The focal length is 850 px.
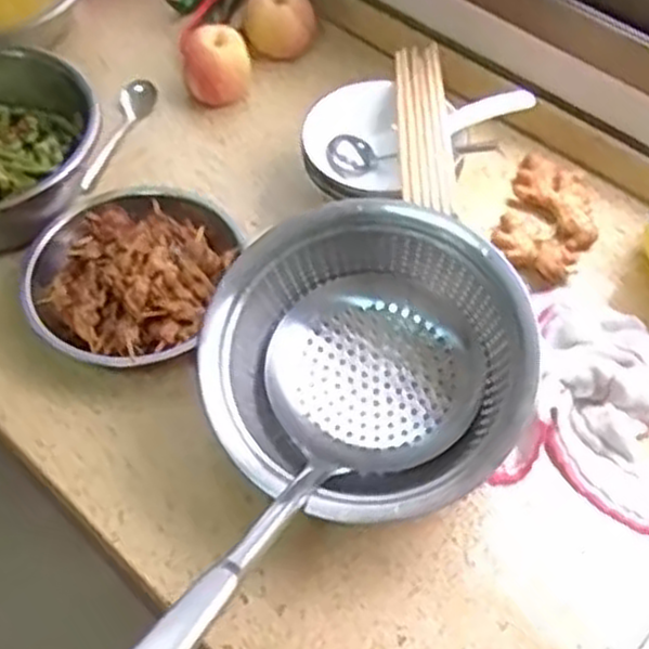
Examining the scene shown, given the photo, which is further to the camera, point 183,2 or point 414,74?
point 183,2

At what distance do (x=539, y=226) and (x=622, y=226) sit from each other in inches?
3.51

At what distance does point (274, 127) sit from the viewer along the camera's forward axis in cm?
91.3

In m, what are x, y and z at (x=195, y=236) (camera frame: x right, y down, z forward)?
(-0.119, -0.081, 0.778)

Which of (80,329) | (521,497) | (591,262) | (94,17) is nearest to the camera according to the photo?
(521,497)

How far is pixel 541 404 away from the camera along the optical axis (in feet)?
2.226

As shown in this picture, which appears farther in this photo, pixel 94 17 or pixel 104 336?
pixel 94 17

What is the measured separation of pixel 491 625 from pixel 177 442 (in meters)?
0.278

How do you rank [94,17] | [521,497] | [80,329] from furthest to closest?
[94,17] > [80,329] > [521,497]

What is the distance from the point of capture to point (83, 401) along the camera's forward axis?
715 millimetres

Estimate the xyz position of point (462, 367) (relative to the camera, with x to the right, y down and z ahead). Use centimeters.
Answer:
(11.1, 3.5, 68.0)

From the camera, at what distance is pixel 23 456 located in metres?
0.693

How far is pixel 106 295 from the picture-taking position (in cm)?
71.8

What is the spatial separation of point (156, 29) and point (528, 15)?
450mm

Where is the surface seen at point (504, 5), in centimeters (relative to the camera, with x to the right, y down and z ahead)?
(18.1, -32.0, 85.3)

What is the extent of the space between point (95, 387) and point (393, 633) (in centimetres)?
32.3

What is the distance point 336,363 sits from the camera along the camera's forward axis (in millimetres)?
704

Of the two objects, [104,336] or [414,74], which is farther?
[414,74]

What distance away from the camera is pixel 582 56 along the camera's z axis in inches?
34.43

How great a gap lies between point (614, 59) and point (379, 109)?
0.832 feet

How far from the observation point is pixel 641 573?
0.627 m

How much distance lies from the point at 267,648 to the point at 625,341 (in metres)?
0.380

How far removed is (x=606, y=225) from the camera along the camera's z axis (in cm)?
82.6
